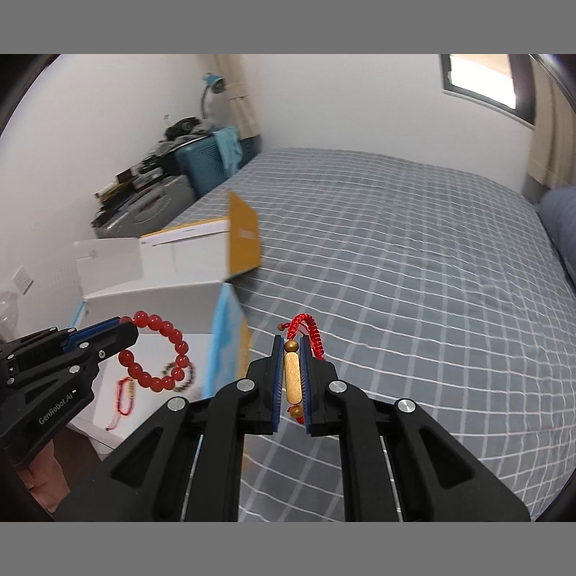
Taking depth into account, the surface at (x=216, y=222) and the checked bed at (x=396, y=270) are 41 centimeters apart.
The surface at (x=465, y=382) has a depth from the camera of 24 centimeters.
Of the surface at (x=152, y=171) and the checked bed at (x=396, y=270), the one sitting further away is the surface at (x=152, y=171).
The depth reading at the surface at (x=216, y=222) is 48 centimeters.
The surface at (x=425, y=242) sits 49 centimeters from the camera.
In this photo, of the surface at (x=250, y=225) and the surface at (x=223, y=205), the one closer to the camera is the surface at (x=250, y=225).
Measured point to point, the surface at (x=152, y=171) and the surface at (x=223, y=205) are 39 centimeters apart.
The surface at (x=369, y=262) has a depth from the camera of 45 centimeters.
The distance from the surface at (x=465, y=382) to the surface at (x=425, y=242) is 37 centimeters.
